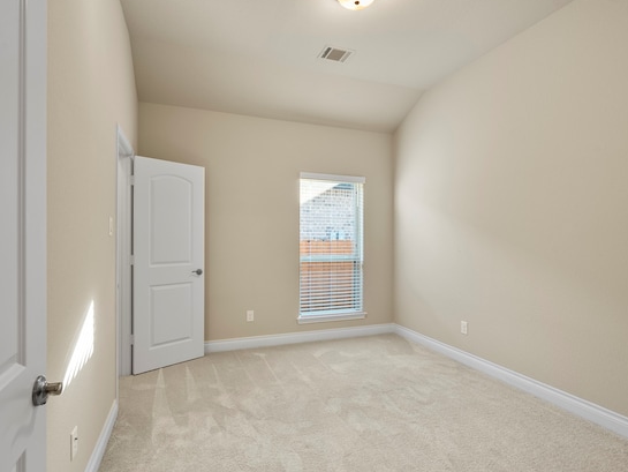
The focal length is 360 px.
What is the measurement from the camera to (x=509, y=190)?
3.13 meters

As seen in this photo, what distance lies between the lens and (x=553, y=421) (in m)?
2.47

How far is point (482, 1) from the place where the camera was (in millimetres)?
2734

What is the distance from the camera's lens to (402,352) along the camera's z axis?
3931 mm

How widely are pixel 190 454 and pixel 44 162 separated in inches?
74.3

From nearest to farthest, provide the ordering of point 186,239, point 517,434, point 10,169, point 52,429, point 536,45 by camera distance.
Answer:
point 10,169
point 52,429
point 517,434
point 536,45
point 186,239

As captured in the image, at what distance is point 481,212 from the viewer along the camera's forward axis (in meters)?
3.41

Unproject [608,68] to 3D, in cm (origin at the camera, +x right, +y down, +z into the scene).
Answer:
(197, -111, 242)

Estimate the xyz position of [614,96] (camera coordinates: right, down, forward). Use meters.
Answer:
(1.99, -0.92, 2.39)

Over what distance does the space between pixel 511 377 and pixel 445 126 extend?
2516 mm

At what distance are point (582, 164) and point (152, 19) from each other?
3431mm

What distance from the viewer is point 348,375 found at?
3.29 metres

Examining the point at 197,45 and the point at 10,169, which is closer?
the point at 10,169

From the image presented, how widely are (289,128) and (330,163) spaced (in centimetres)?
64

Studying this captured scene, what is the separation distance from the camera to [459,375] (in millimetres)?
3279

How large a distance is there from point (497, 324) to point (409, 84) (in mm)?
2654

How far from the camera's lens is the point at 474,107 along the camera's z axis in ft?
11.4

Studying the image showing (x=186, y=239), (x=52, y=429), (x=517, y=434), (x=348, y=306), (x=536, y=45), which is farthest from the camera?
(x=348, y=306)

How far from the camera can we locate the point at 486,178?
3.35 meters

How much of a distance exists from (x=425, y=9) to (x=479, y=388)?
121 inches

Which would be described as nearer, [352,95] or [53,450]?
[53,450]

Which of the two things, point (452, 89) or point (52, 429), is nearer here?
point (52, 429)

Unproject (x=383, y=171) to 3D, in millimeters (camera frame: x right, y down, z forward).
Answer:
(909, -849, 4753)
